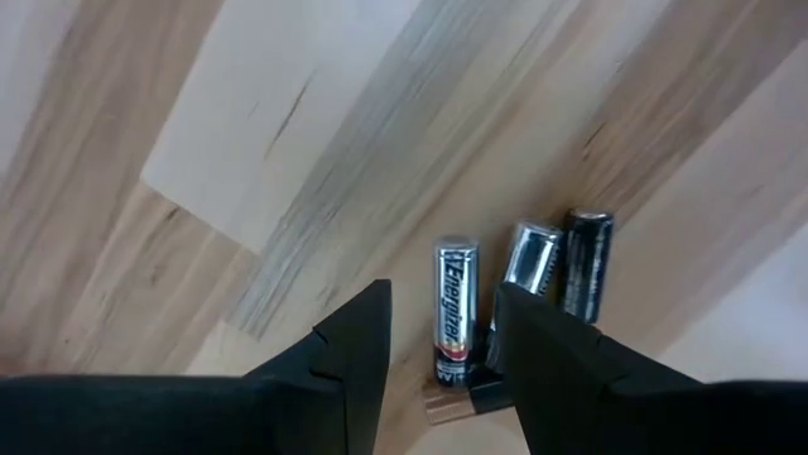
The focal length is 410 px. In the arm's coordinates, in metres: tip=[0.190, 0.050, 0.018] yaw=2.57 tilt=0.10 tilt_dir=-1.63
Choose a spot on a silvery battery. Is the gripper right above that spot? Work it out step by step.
Silvery battery: at (456, 247)
Going straight down, the gripper lands at: (442, 277)
Offset right in the image ≈ 0.004 m
Offset up in the image ≈ 0.010 m
Image right, in the arm's axes = (cos(yaw), sin(yaw)) = (cos(2.57), sin(2.57)) = (-0.841, 0.541)
Image up, in the arm's axes = (-sin(yaw), cos(yaw)) = (-0.541, -0.841)
Move = offset right × image right + offset up × image up = 0.004 × (-0.841, 0.541) + 0.010 × (-0.541, -0.841) = (-0.009, -0.006) m
New position = tip + move = (0.190, 0.050) + (-0.009, -0.006) = (0.181, 0.044) m
Length of the move = √((-0.009)² + (-0.006)²) = 0.011 m
Lined up (within 0.02 m)? 0.011 < 0.02, so yes
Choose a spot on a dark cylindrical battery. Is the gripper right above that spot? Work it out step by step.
Dark cylindrical battery: at (587, 223)
Going straight down, the gripper lands at: (442, 277)
Offset right in the image ≈ 0.042 m
Offset up in the image ≈ 0.019 m
Image right, in the arm's axes = (cos(yaw), sin(yaw)) = (cos(2.57), sin(2.57)) = (-0.841, 0.541)
Image up, in the arm's axes = (-sin(yaw), cos(yaw)) = (-0.541, -0.841)
Move = offset right × image right + offset up × image up = 0.042 × (-0.841, 0.541) + 0.019 × (-0.541, -0.841) = (-0.046, 0.007) m
New position = tip + move = (0.190, 0.050) + (-0.046, 0.007) = (0.144, 0.057) m
Length of the move = √((-0.046)² + 0.007²) = 0.047 m
Lined up (within 0.02 m)? 0.047 ≥ 0.02, so no
